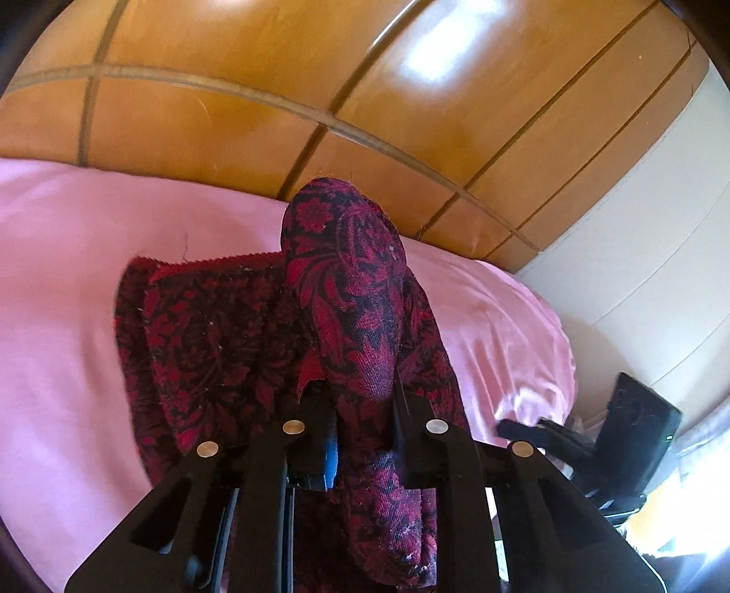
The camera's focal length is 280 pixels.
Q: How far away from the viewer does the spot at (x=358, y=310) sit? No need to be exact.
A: 10 centimeters
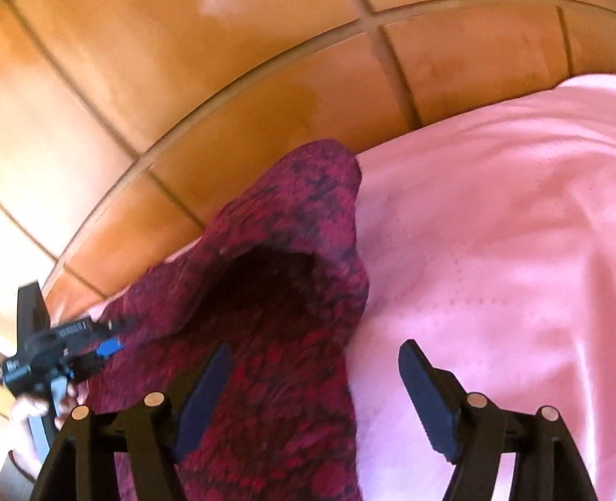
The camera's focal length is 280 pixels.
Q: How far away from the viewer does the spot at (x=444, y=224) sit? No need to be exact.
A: 21 centimeters
